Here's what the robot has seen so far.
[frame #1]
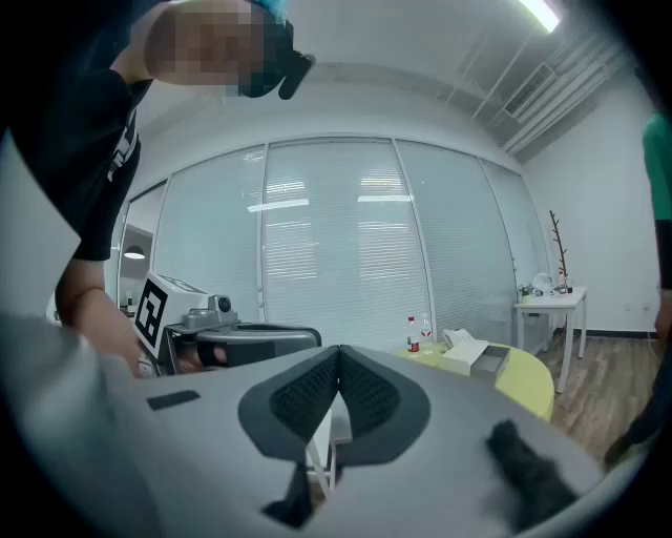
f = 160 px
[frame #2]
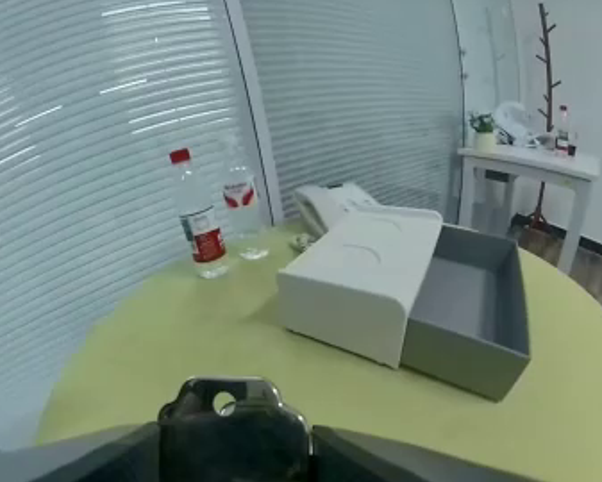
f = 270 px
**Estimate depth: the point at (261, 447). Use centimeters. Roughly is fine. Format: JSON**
{"result_cm": 7}

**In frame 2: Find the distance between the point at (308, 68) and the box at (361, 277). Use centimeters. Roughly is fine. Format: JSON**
{"result_cm": 64}

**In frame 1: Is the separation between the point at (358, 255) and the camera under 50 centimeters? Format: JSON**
{"result": false}

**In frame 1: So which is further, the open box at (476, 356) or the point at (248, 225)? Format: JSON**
{"result": "point at (248, 225)"}

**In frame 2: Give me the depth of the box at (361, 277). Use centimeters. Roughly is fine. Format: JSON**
{"result_cm": 28}

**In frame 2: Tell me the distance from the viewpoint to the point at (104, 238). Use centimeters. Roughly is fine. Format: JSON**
{"result_cm": 48}

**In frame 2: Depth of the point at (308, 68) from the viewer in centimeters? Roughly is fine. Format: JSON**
{"result_cm": 69}

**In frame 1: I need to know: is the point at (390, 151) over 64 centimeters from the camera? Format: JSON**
{"result": true}

